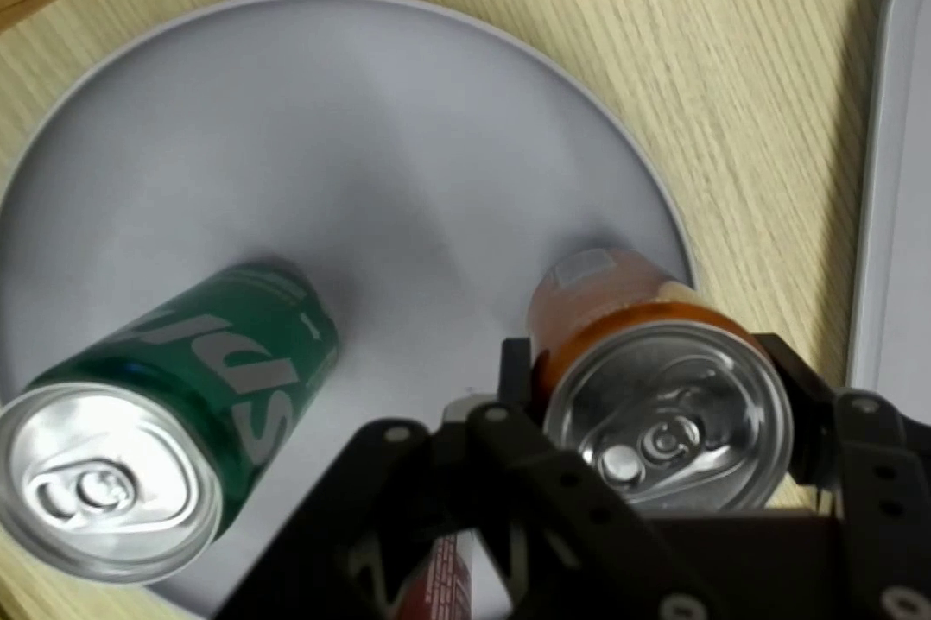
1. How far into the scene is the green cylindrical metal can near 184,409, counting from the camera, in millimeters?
149mm
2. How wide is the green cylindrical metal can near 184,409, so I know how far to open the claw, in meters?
0.059m
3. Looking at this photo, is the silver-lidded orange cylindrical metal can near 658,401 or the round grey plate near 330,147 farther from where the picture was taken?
the round grey plate
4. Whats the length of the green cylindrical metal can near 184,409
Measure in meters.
0.112m
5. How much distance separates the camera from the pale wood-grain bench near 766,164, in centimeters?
24.6cm
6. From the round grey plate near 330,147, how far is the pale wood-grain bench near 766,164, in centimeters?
16.5cm
